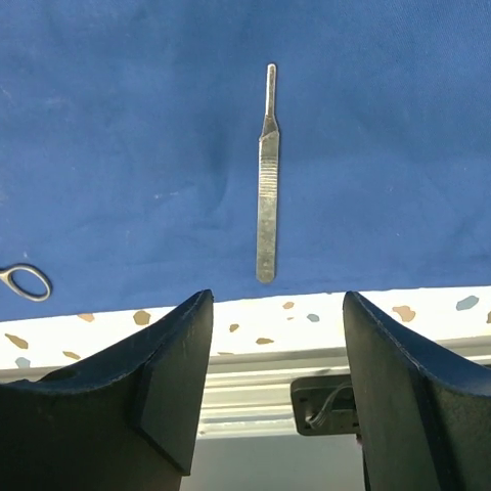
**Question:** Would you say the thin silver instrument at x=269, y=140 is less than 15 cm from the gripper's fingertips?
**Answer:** Yep

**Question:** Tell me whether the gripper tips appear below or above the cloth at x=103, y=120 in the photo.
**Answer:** Below

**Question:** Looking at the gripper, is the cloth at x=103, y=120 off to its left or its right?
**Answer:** Left

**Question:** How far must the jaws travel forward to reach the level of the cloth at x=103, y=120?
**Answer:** 0.085 m

